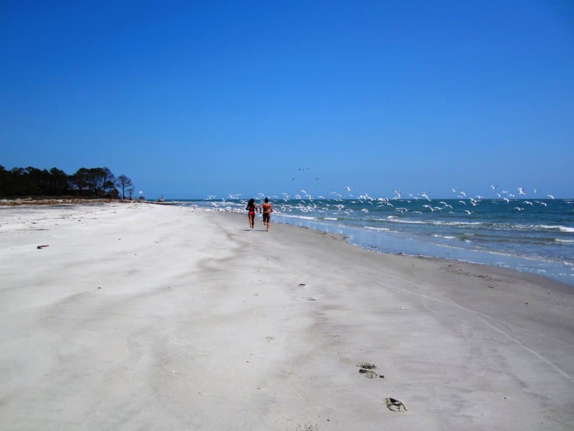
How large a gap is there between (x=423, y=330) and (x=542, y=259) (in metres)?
12.3

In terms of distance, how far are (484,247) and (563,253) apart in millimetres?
3112

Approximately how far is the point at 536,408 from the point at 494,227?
31121mm

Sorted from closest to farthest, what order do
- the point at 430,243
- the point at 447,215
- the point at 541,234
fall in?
1. the point at 430,243
2. the point at 541,234
3. the point at 447,215

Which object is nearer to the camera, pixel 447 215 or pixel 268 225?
pixel 268 225

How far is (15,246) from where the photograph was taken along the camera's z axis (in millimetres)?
10633

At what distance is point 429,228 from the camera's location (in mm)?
29734

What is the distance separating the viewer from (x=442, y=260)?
14.1 metres

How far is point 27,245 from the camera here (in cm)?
1090

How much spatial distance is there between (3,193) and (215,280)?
7261cm

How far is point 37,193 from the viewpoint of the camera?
73.9 metres

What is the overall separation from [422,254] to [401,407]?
1315cm

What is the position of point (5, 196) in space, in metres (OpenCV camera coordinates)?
(-46.88, -3.22, 63.44)

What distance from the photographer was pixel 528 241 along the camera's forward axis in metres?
21.7

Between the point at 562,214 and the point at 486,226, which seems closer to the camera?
the point at 486,226

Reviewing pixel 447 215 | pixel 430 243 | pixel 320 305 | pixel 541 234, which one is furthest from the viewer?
pixel 447 215

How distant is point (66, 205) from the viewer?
4722cm

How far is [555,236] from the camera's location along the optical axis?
24.0 m

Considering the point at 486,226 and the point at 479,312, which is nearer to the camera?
the point at 479,312

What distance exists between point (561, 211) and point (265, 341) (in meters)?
66.7

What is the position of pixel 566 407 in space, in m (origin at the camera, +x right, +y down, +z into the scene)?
(2.71, 1.86, 3.70)

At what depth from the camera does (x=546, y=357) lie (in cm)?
491

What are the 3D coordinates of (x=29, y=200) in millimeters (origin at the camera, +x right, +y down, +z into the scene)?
(-37078, -2138, 54875)
